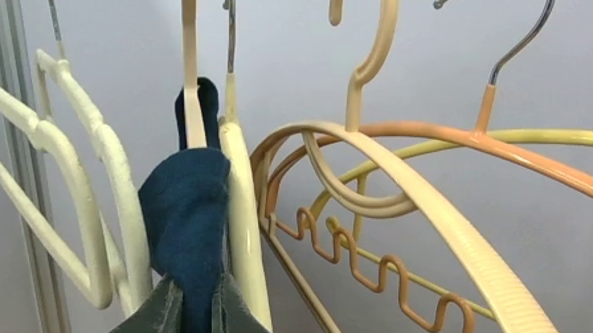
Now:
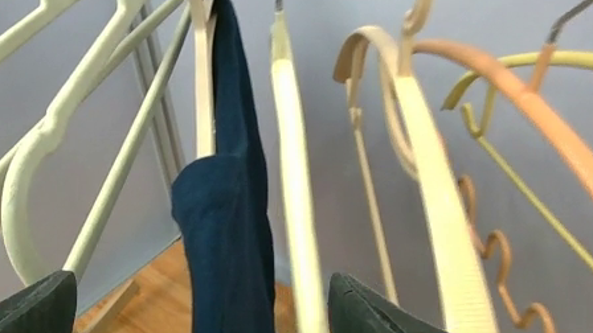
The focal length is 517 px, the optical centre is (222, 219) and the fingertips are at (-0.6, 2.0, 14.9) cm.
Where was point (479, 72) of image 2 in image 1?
[422, 134]
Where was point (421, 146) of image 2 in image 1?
[403, 177]
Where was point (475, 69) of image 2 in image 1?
[419, 134]
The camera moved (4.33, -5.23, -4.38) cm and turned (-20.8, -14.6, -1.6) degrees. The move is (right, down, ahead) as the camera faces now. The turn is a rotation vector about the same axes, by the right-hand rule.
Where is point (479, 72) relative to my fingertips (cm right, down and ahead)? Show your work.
In image 1: (422, 134)
Lens distortion: small
Without the rotation = (422, 134) rotated by (20.8, 14.6, 1.6) degrees = (650, -107)
Parallax in y = -107 - 72 = -179 px
Pixels from centre = -107 - 219 = -326 px
Depth = (focal length * move down - pixels from centre * move ahead) / parallax = (517 * (-5.23) - (-326) * (-4.38)) / (-179) = (-2703.91 - 1427.88) / (-179) = -4131.79 / (-179) = 23.1 cm
Right of the camera ~ 11.6 cm
Down from the camera ~ -6.7 cm
Offset = (right, down, depth) - fingertips = (11.6, -6.7, 23.1) - (-0.6, 2.0, 14.9) = (12.2, -8.7, 8.2) cm
Would the fingertips close on that exact spot? no
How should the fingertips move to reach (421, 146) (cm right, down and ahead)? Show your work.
In image 1: (403, 177)
Lens distortion: small
Without the rotation = (403, 177) rotated by (20.8, 14.6, 1.6) degrees = (607, -42)
Parallax in y = -42 - 146 = -188 px
Pixels from centre = -42 - 219 = -261 px
Depth = (focal length * move down - pixels from centre * move ahead) / parallax = (517 * (-5.23) - (-261) * (-4.38)) / (-188) = (-2703.91 - 1143.18) / (-188) = -3847.09 / (-188) = 20.5 cm
Right of the camera = (x - centre x) * depth / focal length = (421 - 222) * 20.5 / 517 = 7.9 cm
Down from the camera = (y - centre y) * depth / focal length = (146 - 219) * 20.5 / 517 = -2.9 cm
Offset = (right, down, depth) - fingertips = (7.9, -2.9, 20.5) - (-0.6, 2.0, 14.9) = (8.5, -4.9, 5.6) cm
Would the fingertips close on that exact spot? no
